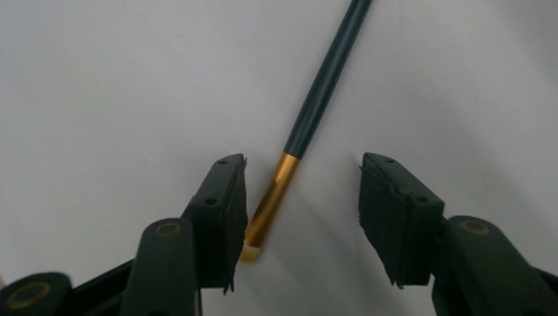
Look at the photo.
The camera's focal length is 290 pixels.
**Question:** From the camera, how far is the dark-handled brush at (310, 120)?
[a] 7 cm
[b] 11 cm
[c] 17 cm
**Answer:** [b] 11 cm

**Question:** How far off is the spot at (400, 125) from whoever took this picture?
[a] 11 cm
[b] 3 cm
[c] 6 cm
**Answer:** [a] 11 cm

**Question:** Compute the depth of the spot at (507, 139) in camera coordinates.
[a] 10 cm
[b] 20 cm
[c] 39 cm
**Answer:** [a] 10 cm

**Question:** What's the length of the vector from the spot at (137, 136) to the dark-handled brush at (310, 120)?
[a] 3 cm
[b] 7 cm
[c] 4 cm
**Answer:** [b] 7 cm

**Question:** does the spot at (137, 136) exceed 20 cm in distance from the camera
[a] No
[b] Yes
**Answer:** [a] No

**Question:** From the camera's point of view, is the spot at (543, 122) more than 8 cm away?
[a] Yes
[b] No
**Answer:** [a] Yes

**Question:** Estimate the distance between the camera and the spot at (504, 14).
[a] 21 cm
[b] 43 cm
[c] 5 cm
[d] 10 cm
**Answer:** [d] 10 cm

